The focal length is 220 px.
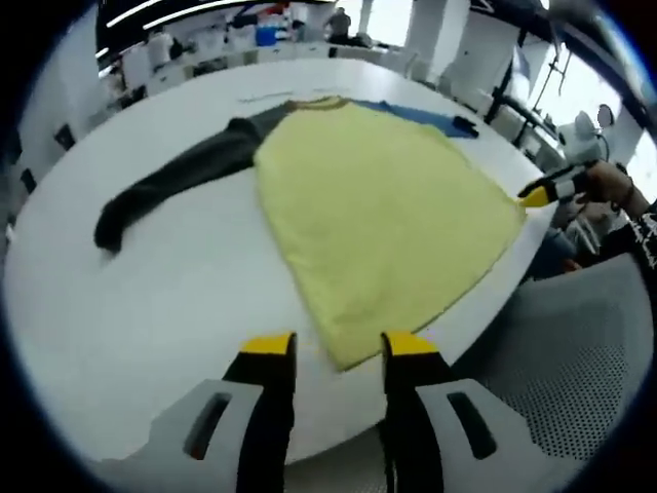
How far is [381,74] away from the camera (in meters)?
0.70

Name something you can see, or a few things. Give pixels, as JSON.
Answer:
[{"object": "white table", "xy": [133, 298]}]

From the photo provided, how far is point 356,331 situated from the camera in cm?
15.3

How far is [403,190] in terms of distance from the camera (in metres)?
0.25

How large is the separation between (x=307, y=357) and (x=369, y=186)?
0.621ft

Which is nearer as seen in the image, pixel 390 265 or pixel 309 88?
pixel 390 265

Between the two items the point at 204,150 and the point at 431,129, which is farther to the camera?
the point at 431,129

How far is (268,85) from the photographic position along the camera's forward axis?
46.1cm

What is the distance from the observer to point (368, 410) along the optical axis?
0.12 m

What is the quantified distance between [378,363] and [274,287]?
99 millimetres

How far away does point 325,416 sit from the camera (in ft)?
0.37

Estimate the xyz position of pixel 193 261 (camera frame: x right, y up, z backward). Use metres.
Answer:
(-0.129, -0.017, -0.167)

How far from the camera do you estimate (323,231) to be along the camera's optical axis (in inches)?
7.92

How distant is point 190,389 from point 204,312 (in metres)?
0.07

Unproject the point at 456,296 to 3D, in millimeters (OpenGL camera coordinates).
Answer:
(111, -50, -177)

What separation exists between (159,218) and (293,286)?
180 mm

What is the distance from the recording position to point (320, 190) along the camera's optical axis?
231 mm

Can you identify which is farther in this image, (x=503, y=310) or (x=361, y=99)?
(x=361, y=99)
